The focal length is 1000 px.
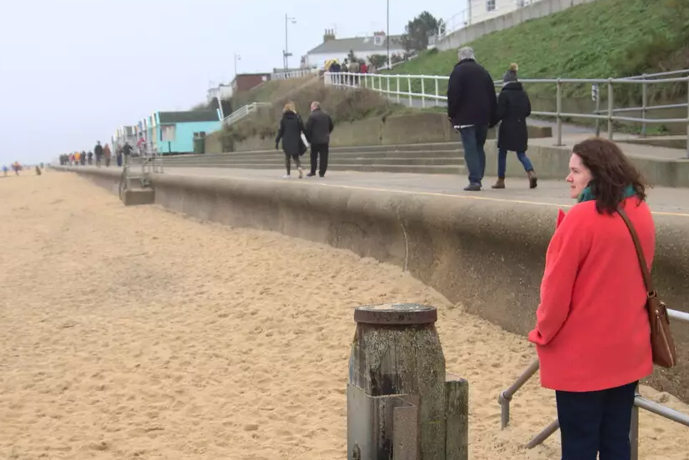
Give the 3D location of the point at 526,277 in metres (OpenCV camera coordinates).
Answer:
(1.54, 0.40, 8.38)

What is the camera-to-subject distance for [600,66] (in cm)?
2426

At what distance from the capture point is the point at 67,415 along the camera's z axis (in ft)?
23.6

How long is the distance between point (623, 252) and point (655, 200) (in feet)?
21.8

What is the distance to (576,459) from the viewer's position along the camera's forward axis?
387cm

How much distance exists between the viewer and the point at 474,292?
9.28 m

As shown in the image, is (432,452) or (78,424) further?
(78,424)

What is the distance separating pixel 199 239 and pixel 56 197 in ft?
74.8

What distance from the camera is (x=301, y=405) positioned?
7.11 meters

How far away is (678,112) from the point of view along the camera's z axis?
16.8m

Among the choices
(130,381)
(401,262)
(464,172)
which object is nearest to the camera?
(130,381)

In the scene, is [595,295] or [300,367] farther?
[300,367]

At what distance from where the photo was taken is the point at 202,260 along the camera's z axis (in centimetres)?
1448

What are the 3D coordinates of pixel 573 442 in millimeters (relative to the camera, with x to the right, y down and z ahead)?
(903, 838, 3848)

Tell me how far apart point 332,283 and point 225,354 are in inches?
108

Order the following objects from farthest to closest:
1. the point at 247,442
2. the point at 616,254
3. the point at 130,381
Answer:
the point at 130,381 → the point at 247,442 → the point at 616,254

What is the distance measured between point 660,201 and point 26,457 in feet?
21.5

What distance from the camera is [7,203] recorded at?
37951mm

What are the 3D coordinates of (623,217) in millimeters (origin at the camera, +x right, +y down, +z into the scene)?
(1047, -45, 3700)

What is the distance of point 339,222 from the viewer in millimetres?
13192

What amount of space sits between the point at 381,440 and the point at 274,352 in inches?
192

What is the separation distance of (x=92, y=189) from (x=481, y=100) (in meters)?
32.2

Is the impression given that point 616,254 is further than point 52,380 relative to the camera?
No
